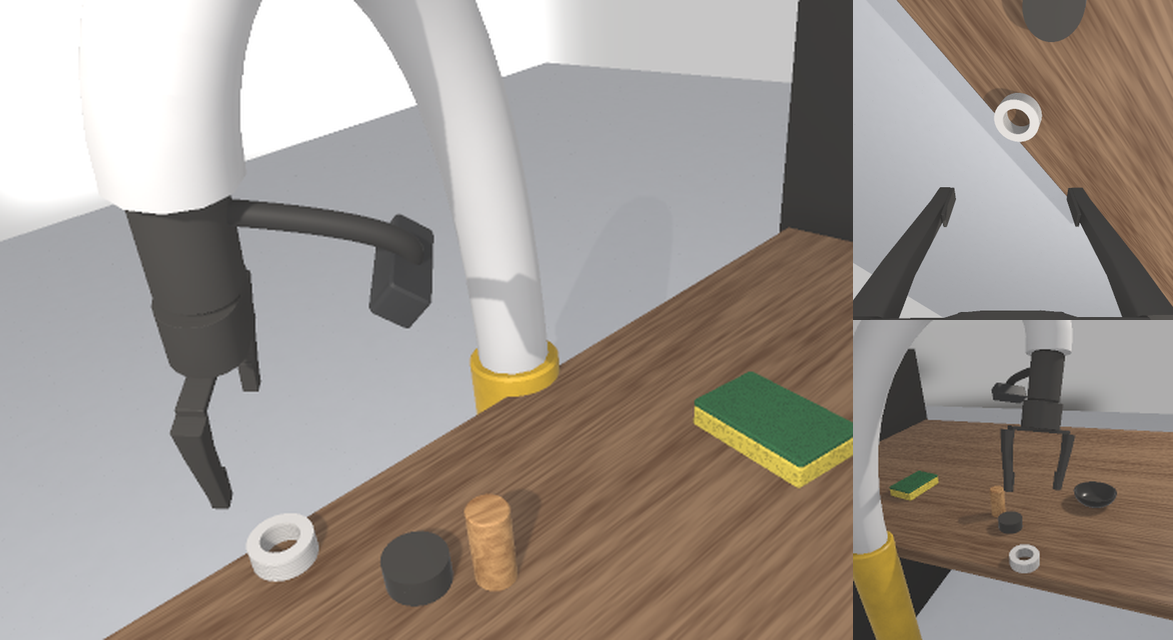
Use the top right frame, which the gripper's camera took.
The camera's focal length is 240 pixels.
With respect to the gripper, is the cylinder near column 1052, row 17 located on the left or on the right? right
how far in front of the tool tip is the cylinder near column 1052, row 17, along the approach about 8.8 cm
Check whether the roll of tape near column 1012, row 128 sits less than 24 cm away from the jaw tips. yes
